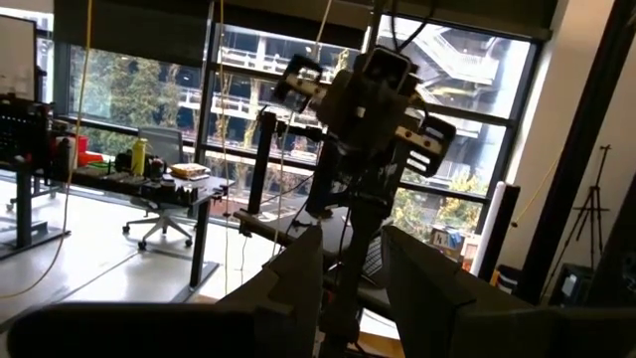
How far from the camera would you say the surface at 361,289 is?

The camera is 1.00 metres from the surface at 361,289.

please estimate depth for the surface at 236,126

About 3.52 metres.

Judging by depth only, is the surface at 444,202 nearer to the viewer than the surface at 44,178?

No

Straight-line distance, the surface at 444,202 to the surface at 44,178?

It comes to 3.55 metres.

